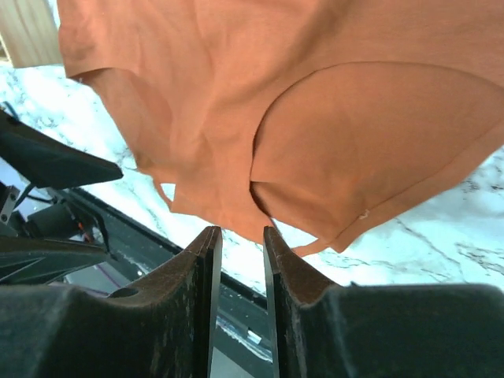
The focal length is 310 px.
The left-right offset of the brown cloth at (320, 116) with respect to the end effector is 4.1 cm to the right.
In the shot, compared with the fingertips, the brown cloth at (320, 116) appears higher.
